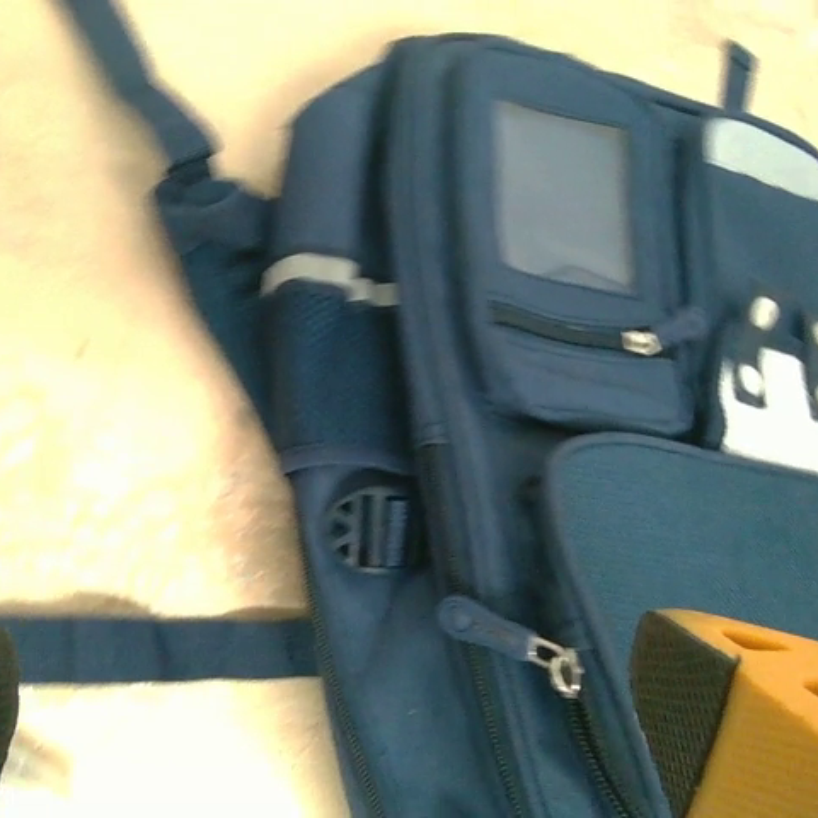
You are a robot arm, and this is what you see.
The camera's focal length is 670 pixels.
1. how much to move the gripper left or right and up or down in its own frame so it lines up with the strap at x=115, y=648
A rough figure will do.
Left: 8 centimetres, down: 12 centimetres
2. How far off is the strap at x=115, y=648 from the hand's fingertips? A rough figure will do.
Approx. 18 centimetres
